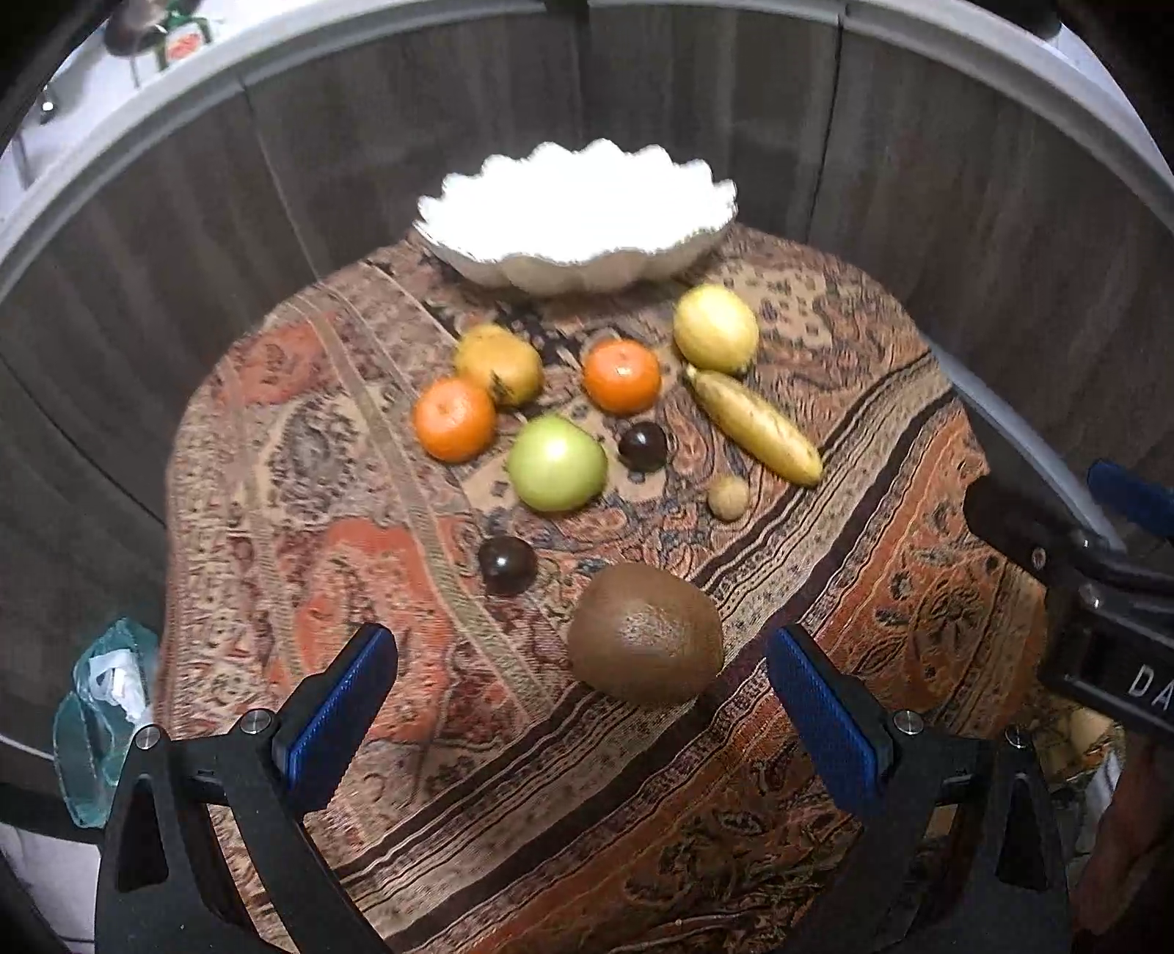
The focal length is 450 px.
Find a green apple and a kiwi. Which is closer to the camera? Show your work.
Green apple: at (556, 465), depth ≈ 21.0 cm
Kiwi: at (646, 634), depth ≈ 15.7 cm
Depths: 15.7 < 21.0
Closer to the camera: kiwi
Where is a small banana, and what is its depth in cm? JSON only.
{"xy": [743, 415], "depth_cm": 23.5}
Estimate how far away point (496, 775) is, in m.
0.167
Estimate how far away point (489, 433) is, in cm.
24.7
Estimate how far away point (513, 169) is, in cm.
39.6
